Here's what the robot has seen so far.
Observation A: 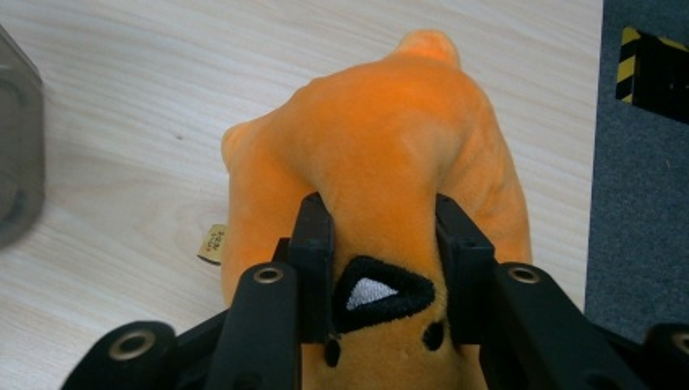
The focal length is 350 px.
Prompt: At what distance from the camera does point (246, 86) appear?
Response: Maybe 9.1 in.

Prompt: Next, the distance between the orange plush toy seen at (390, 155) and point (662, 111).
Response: roughly 56.8 in

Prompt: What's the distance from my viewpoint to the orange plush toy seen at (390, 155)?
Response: It's roughly 3.0 in from the lens.

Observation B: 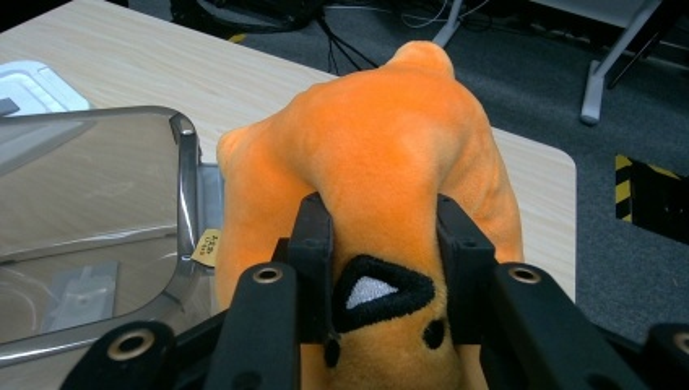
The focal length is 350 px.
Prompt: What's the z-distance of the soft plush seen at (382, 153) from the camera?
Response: About 3.1 in from the camera.

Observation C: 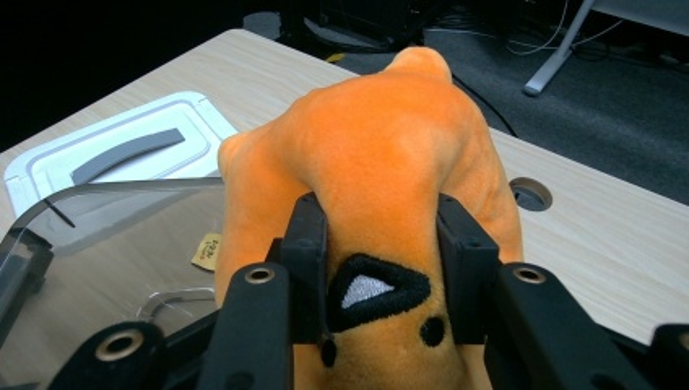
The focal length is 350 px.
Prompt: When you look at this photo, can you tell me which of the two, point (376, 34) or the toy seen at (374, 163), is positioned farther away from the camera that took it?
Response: It would be point (376, 34).

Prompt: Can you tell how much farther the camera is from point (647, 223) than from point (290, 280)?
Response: Around 12.2 in, I think.

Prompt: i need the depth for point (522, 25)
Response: About 74.7 in.

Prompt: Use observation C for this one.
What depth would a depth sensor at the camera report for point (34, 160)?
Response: Looks like 16.5 in.

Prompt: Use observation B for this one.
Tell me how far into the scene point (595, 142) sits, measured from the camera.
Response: The camera is 57.3 in from point (595, 142).

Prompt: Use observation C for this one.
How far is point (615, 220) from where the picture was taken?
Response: Around 15.0 in.

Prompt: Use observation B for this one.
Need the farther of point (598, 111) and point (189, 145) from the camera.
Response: Point (598, 111) is further.

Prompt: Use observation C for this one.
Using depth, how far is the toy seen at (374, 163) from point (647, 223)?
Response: Roughly 17.3 in in a straight line.

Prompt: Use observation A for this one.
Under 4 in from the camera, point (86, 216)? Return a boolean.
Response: False

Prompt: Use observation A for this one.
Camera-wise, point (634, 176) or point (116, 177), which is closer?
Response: Going with point (116, 177).

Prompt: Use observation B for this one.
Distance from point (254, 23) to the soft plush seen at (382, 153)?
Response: Somewhere around 76.8 in.

